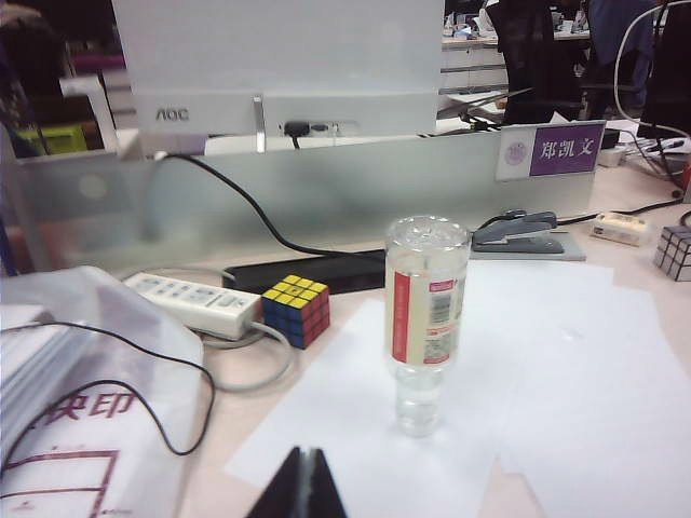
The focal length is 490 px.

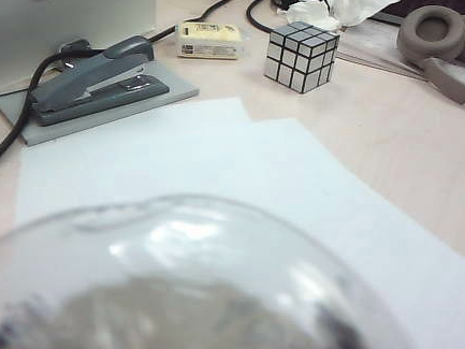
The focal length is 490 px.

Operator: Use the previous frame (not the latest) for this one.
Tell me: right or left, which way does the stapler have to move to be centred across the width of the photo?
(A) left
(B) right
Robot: (A) left
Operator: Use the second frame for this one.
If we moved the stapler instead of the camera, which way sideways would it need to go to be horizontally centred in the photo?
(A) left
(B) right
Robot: (B) right
